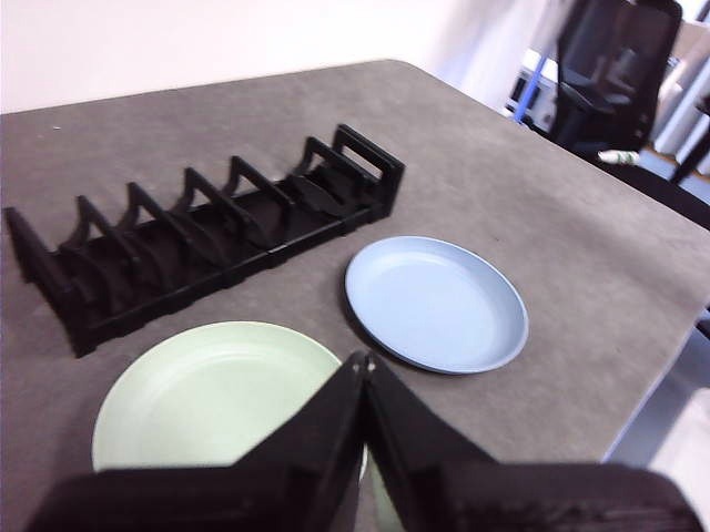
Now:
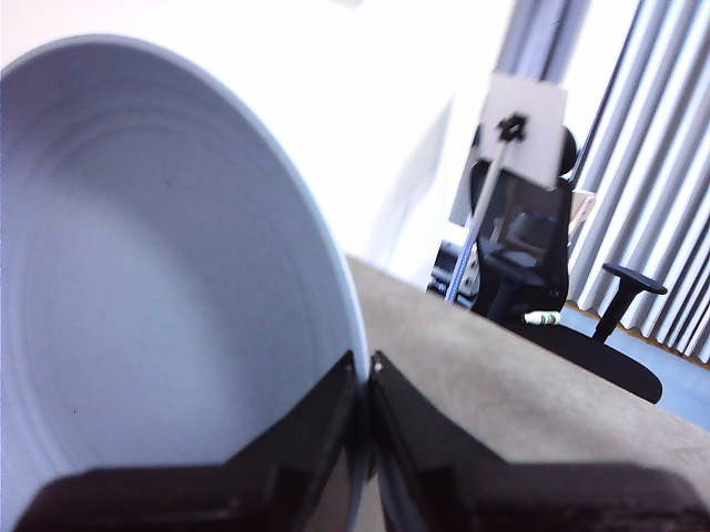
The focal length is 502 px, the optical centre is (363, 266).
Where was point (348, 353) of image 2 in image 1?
on the gripper
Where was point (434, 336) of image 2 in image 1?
[475, 137]
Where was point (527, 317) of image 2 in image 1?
[602, 155]
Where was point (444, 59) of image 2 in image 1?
out of view
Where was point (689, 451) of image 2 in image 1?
[687, 244]
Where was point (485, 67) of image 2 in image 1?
out of view
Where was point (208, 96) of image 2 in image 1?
out of view
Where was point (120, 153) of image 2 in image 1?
out of view
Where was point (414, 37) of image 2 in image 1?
out of view
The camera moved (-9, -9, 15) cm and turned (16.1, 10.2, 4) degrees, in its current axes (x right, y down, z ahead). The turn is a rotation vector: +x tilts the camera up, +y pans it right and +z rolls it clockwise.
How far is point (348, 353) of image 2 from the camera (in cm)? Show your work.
In image 1: it moves with the camera, so can't triangulate
Depth ~ 12.7 cm
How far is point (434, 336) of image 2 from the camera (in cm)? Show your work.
In image 1: (475, 137)
Lens distortion: small
Without the rotation = (475, 137) rotated by (-16.1, -10.2, -4) degrees = (377, 278)
Disparity in y = 278 - 336 = -58 px
Pixels from centre = 278 - 266 = 12 px
Depth = (focal length * move down - pixels from centre * move ahead) / disparity = (502 * (-9) - 12 * 15) / (-58) = (-4518 - 180) / (-58) = -4698 / (-58) = 81.0 cm
